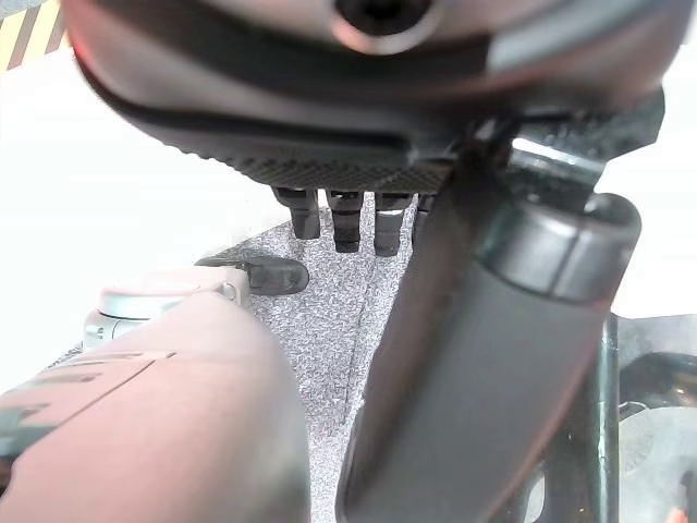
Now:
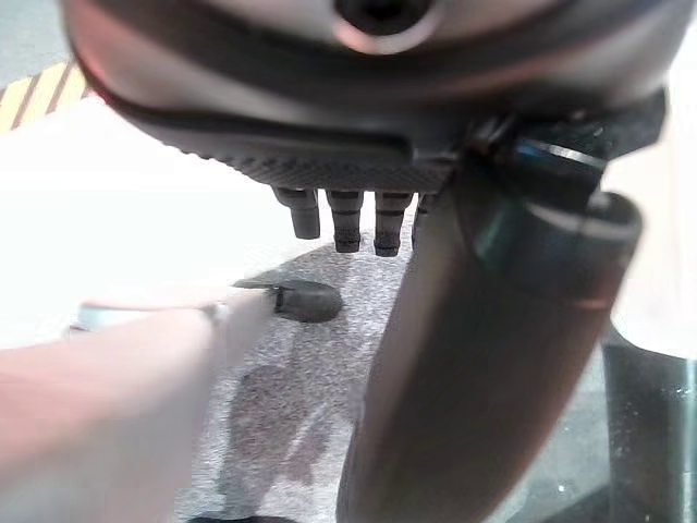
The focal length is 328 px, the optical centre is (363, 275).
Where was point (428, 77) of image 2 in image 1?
on the gripper
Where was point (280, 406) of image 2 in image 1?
hidden
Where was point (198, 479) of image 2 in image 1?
hidden
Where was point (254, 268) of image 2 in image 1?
[220, 247]
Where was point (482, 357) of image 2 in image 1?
on the gripper
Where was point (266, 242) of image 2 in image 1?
[231, 221]
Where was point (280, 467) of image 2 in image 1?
hidden
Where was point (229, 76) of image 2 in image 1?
on the gripper
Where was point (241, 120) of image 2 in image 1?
on the gripper
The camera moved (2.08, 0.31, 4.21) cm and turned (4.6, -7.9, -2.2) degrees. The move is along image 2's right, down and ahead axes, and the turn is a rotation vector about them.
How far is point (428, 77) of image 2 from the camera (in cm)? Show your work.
In image 1: it moves with the camera, so can't triangulate
Depth: about 4.8 cm
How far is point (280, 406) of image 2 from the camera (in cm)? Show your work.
In image 1: hidden, so can't triangulate
Depth: about 55.6 cm
